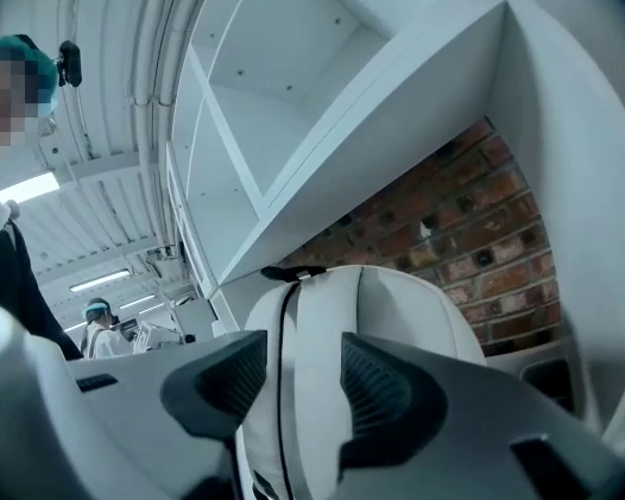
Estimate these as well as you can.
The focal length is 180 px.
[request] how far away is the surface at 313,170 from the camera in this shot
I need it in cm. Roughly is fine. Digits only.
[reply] 15
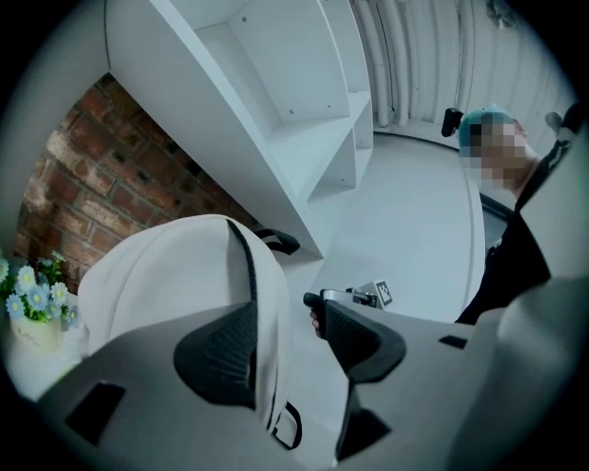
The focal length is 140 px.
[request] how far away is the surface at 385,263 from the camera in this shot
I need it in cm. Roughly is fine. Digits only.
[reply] 65
